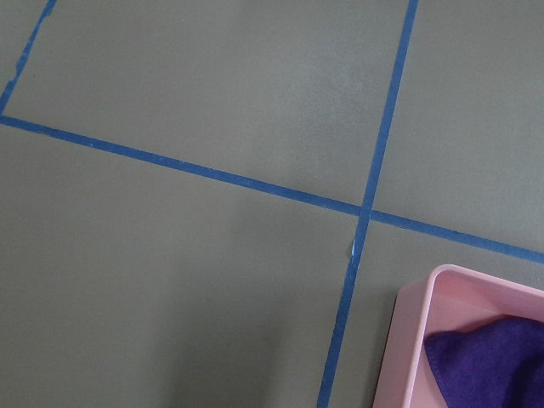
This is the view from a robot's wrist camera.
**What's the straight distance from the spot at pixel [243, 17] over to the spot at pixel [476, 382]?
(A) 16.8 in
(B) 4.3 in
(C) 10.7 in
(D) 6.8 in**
(A) 16.8 in

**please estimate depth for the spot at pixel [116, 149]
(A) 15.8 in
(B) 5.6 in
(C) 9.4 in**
(A) 15.8 in

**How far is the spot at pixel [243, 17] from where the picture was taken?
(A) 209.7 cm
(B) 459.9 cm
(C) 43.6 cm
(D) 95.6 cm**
(C) 43.6 cm

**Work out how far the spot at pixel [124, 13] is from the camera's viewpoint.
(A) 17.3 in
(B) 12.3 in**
(A) 17.3 in

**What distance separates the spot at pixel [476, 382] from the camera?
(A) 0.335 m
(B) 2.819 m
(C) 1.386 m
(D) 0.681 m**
(A) 0.335 m

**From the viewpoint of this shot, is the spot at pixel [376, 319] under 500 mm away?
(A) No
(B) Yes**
(B) Yes

